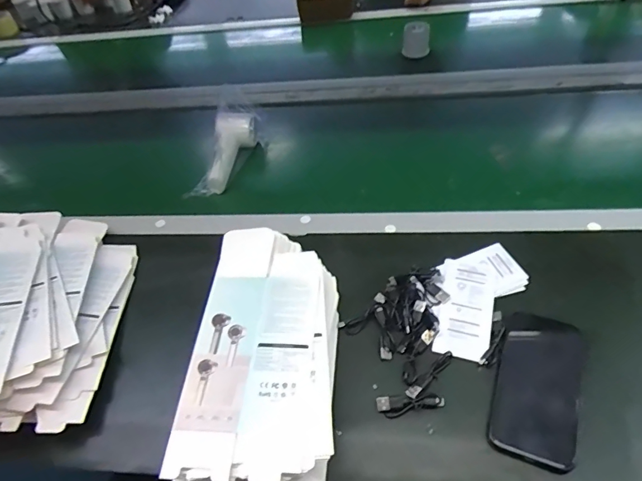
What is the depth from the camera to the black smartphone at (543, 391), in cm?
42.4
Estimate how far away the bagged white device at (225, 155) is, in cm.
68.9
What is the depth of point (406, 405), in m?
0.422
